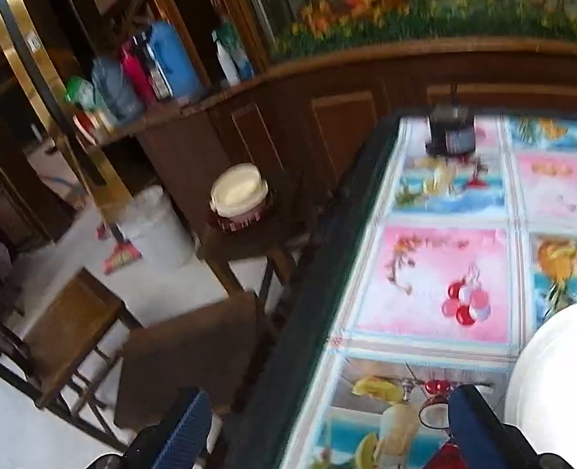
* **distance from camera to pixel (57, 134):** 1742 millimeters
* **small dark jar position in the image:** (450, 136)
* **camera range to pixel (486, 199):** 338 millimeters
